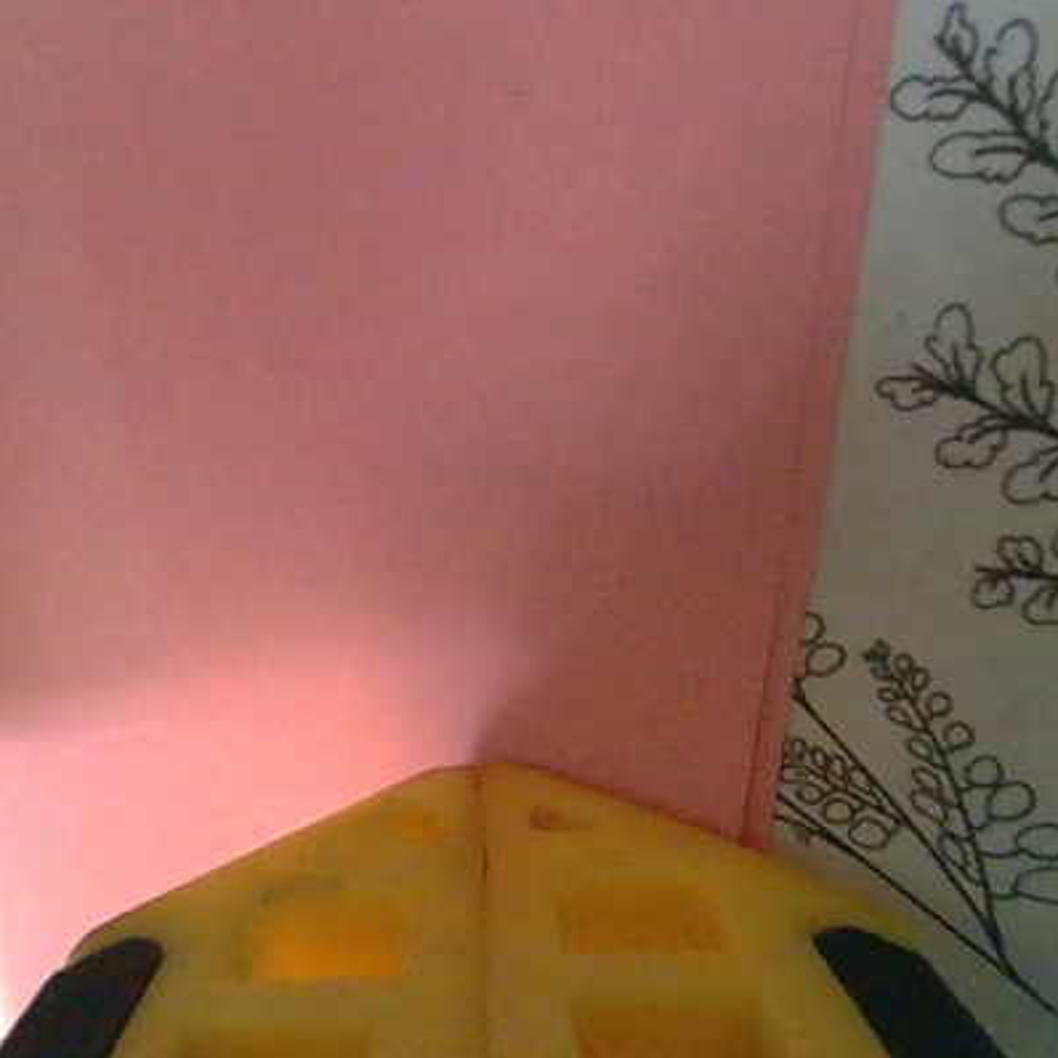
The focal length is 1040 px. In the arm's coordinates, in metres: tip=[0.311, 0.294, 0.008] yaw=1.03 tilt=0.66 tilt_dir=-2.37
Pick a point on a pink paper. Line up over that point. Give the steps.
Pink paper: pixel (333, 198)
Spot straight below the gripper: (486, 817)
Offset right in the picture: about -0.013 m
Offset up in the picture: about 0.054 m
Picture right, in the arm's axes = (cos(yaw), sin(yaw)) = (cos(1.03), sin(1.03)) = (0.515, 0.857)
Picture up, in the arm's axes = (-sin(yaw), cos(yaw)) = (-0.857, 0.515)
Move = offset right * picture right + offset up * picture up = -0.013 * (0.515, 0.857) + 0.054 * (-0.857, 0.515) = (-0.053, 0.017) m
New position = tip + move = (0.311, 0.294) + (-0.053, 0.017) = (0.258, 0.311) m
Length of the move = sqrt((-0.053)^2 + 0.017^2) = 0.056 m
Lined up before the move (within 0.02 m)? 0.056 >= 0.02, so no
